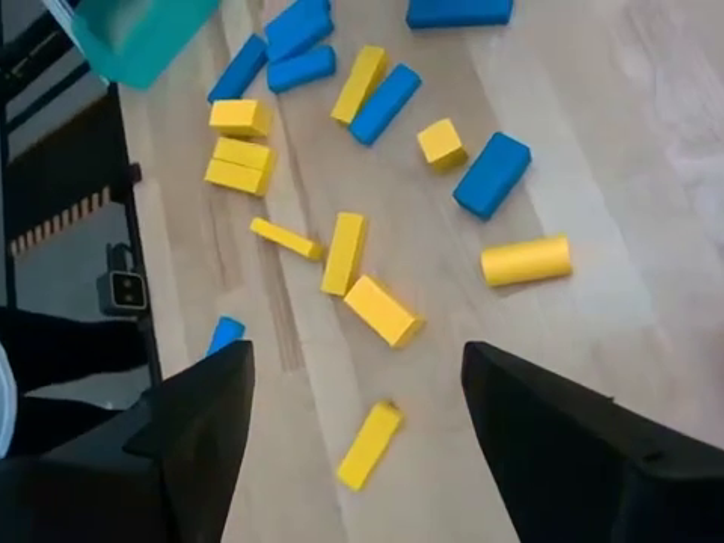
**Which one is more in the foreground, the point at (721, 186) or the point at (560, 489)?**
point at (560, 489)

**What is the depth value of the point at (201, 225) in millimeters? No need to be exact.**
540

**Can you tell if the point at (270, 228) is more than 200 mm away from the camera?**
yes

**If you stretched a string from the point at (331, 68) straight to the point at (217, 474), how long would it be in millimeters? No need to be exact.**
475

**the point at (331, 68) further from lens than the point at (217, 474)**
yes

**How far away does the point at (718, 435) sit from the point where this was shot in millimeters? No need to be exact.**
334

